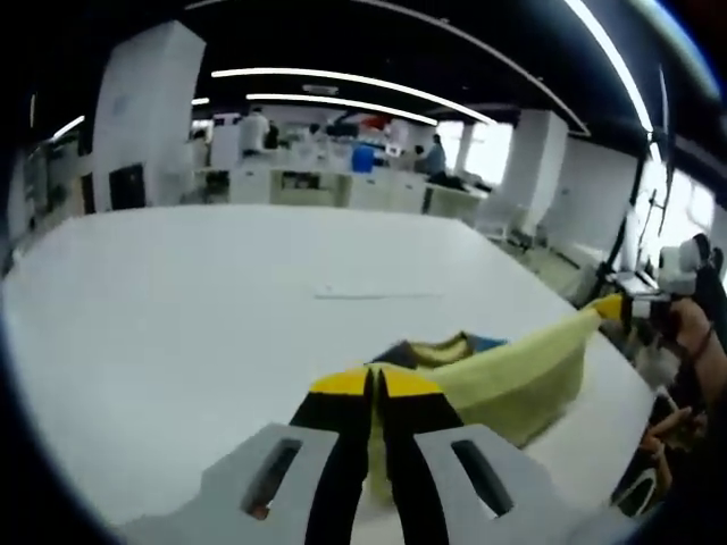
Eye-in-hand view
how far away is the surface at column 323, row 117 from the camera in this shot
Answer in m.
5.187 m.
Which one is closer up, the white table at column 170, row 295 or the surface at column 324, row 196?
The white table at column 170, row 295.
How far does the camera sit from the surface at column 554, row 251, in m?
3.594 m.
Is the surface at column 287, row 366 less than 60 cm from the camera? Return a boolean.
True
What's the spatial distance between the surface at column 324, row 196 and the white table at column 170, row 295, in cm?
444.1 cm.
